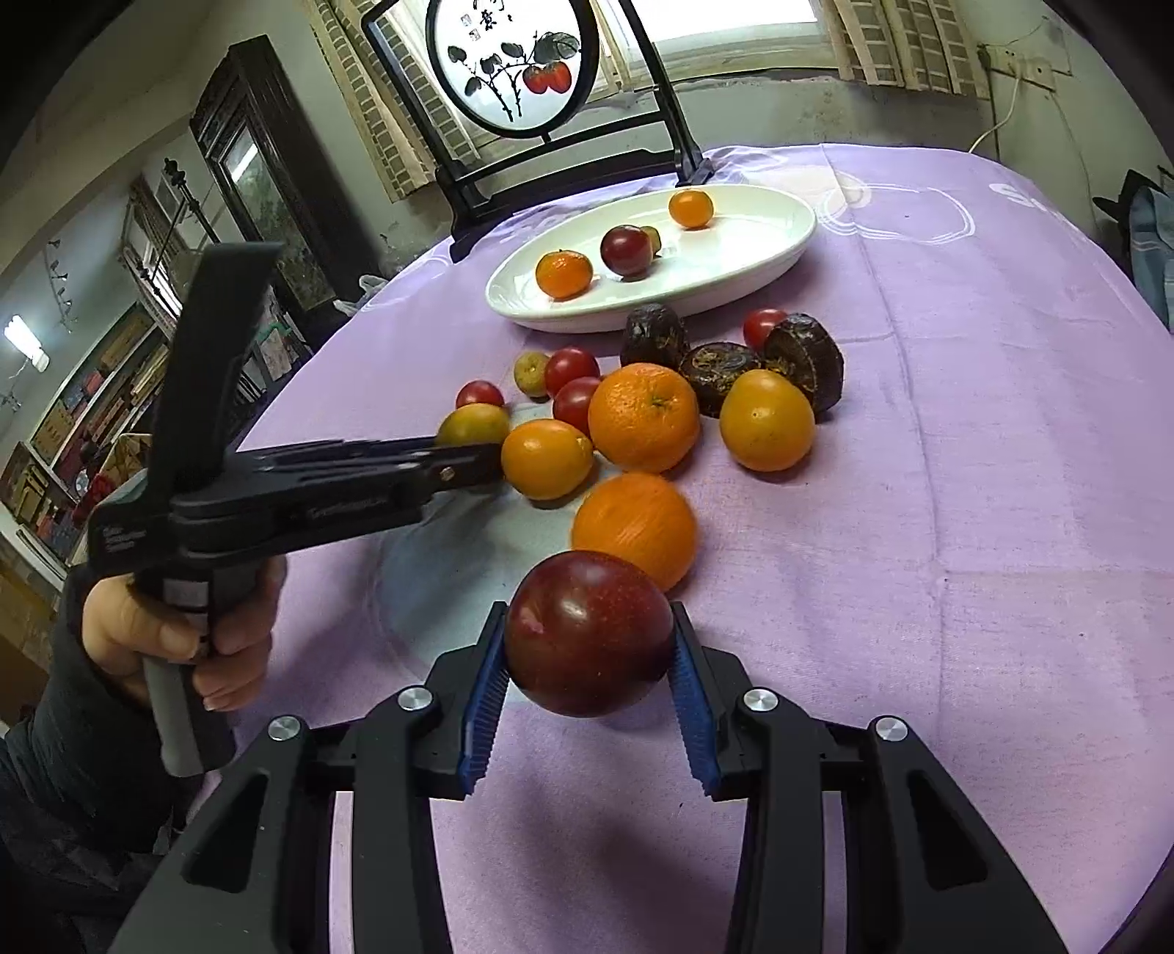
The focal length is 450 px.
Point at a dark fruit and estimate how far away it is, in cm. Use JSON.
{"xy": [588, 624], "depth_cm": 9.3}
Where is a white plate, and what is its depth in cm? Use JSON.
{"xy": [760, 230], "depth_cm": 29.3}
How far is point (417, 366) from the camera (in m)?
0.362
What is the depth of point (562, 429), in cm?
19.0
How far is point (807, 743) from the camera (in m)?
0.062
